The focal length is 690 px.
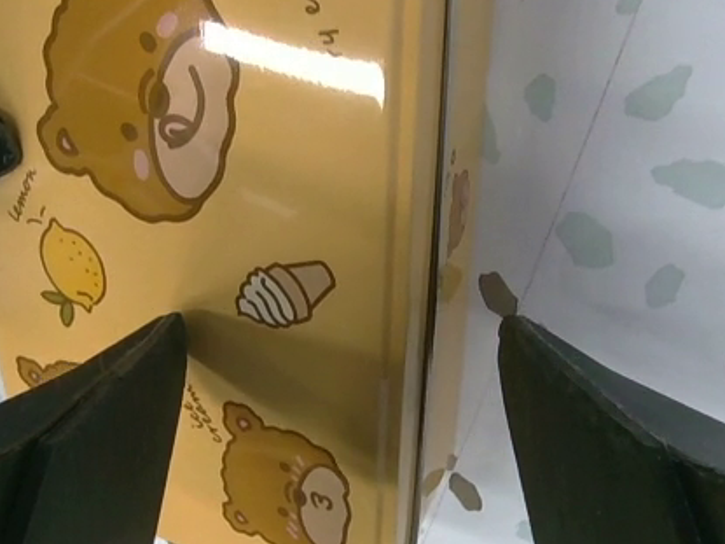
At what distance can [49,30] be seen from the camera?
0.130 meters

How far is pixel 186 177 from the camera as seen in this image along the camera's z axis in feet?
0.430

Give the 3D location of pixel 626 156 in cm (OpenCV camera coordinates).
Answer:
(5.7, -2.5, 14.9)

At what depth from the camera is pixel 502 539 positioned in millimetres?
208

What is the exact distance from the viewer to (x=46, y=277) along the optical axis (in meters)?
0.160

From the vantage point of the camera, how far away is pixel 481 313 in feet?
0.588

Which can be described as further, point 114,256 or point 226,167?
point 114,256

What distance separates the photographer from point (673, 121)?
143 millimetres

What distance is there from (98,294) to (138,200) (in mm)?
30

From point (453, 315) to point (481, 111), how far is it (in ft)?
0.161

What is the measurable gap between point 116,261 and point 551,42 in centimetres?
10.5

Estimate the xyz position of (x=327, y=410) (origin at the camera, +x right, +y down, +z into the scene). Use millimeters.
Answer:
(-7, 28, 141)

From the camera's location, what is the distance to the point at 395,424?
5.38 inches

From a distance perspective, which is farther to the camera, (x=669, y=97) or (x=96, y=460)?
(x=669, y=97)

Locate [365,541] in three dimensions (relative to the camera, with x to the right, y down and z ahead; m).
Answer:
(0.001, 0.059, 0.152)

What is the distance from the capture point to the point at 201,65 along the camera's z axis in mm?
120

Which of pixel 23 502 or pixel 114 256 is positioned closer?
pixel 23 502

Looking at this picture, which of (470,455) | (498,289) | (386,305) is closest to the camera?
(386,305)

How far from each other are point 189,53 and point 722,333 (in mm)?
130

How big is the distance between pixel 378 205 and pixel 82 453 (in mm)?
60

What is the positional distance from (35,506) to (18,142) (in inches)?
3.73

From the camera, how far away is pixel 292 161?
121 millimetres

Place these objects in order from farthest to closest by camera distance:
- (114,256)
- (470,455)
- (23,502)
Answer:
(470,455), (114,256), (23,502)
